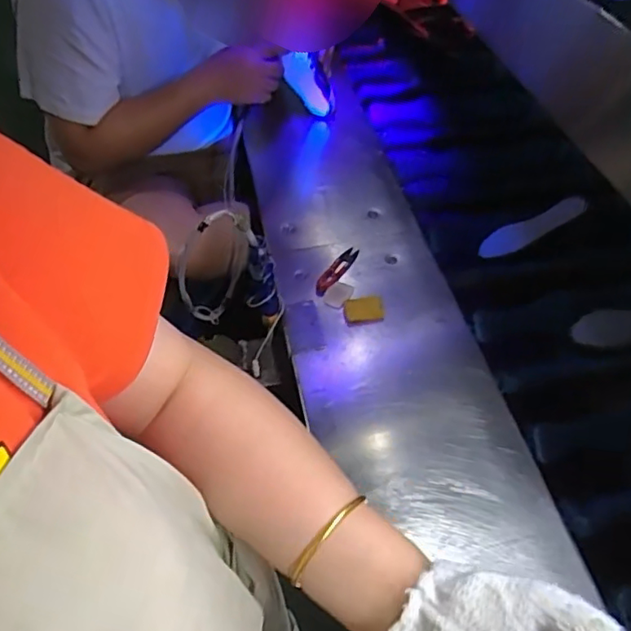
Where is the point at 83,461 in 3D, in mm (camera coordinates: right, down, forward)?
(-82, 51, 204)

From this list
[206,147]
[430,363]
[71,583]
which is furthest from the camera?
[206,147]

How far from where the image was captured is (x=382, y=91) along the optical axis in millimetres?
1273

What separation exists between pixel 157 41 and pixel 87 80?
0.434 ft

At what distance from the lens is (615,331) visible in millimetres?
805

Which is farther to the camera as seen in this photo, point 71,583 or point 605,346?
point 605,346

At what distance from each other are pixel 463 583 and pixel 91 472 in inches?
6.94

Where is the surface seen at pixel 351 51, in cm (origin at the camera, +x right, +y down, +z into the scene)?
(9.6, -69.5, 152.3)

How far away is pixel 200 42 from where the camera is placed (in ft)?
3.029

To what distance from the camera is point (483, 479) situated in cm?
63.7

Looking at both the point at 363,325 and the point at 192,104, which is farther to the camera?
the point at 192,104

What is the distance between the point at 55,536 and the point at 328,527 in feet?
0.537

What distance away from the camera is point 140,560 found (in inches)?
7.92

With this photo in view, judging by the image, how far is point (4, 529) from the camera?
0.169m

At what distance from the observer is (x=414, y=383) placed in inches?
28.54

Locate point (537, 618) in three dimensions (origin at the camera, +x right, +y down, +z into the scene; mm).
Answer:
(96, 132, 251)

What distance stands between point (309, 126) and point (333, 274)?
1.313ft

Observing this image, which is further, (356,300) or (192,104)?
(192,104)

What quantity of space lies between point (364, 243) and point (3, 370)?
0.729m

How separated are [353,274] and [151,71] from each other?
0.481 meters

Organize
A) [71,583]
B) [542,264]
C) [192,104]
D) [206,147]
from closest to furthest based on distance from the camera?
[71,583]
[542,264]
[192,104]
[206,147]

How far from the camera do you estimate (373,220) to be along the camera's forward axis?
3.034ft

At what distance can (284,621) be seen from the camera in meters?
0.404
